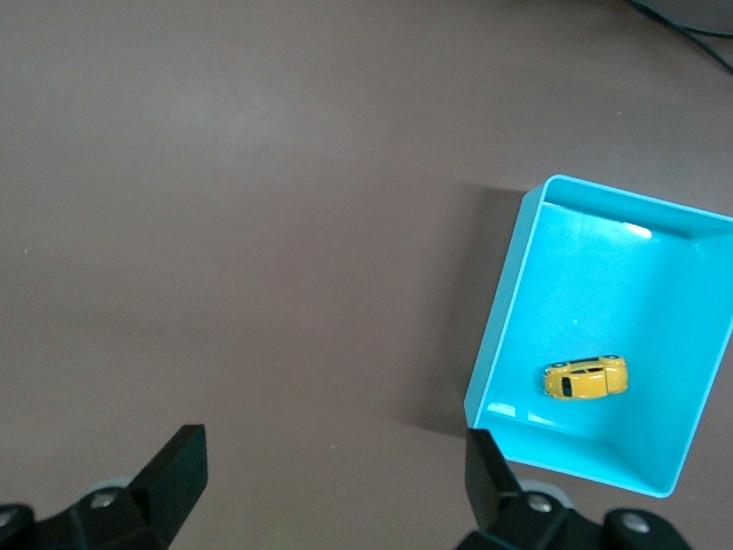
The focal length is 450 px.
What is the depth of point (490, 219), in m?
0.570
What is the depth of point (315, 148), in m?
0.569
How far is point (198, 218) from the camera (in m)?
0.587
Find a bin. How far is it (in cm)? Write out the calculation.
Pixel: (503, 309)
Edges: (566, 473), (647, 197)
Apparent size = √((647 - 566)² + (473 - 197)²) = 288 px
Actual size ≈ 32.0 cm
Depth = focal length · actual size / apparent size = 450 · 32.0 / 288 = 50.0 cm
